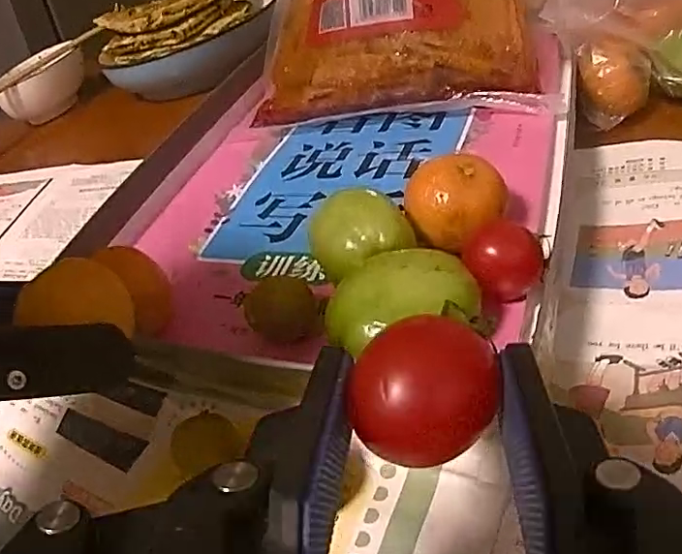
Depth-wise, how much farther is the spot at pixel (x=520, y=321) than the red tomato seen at (x=426, y=390) (cm)? Roughly is fine. Spell it out. Answer: Ten centimetres.
Measure the straight-line distance from the spot at pixel (x=445, y=249) to the red tomato seen at (x=426, y=390). [cm] Roughly is fine. Spell it out. Answer: Thirteen centimetres.
How far back from the lens is the spot at pixel (x=445, y=249) (cm)? Roughly is fine. Spell it out. Answer: Twenty-three centimetres.
Where along the depth axis is the spot at pixel (x=183, y=496), counting from the camera (cm)? Roughly is fine. Spell it out. Answer: Eight centimetres.
For the spot at pixel (x=443, y=31) and the spot at pixel (x=299, y=349), which is farther from the camera? Answer: The spot at pixel (x=443, y=31).
distance from camera to the spot at pixel (x=76, y=117) (cm)? Roughly is fine. Spell it out. Answer: Fifty-five centimetres.
